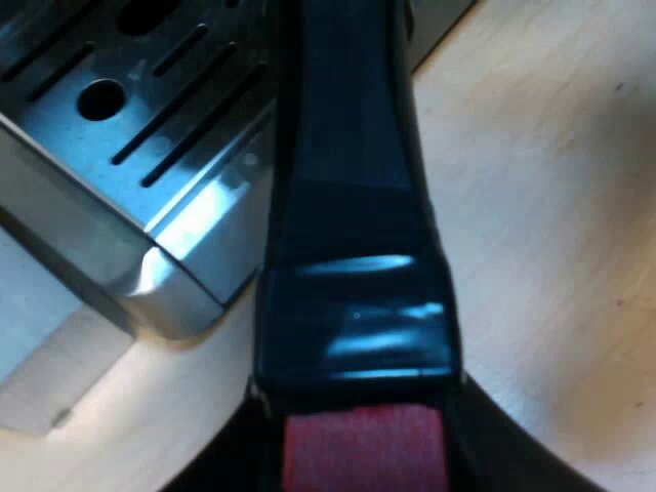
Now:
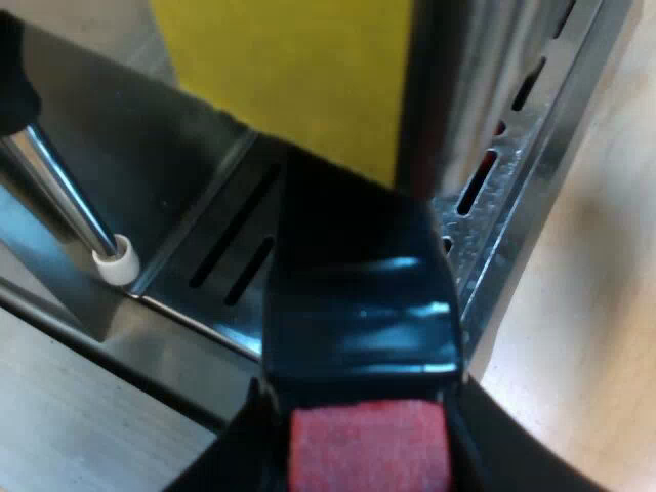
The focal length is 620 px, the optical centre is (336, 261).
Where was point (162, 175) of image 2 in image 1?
out of view
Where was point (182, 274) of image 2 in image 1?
out of view
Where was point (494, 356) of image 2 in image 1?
hidden
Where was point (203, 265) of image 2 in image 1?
[17, 65]
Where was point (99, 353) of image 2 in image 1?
out of view
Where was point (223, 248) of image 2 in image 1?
[41, 51]
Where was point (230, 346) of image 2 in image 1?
[15, 137]
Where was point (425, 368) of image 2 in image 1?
moved
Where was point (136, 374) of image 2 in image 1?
out of view
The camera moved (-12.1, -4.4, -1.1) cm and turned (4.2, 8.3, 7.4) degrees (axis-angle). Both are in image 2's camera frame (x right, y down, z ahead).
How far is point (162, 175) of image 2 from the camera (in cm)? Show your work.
Same point in image 1: out of view, so can't triangulate
Depth ≈ 23.0 cm
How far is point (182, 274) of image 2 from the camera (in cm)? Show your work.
Same point in image 1: out of view, so can't triangulate
Depth ≈ 24.6 cm
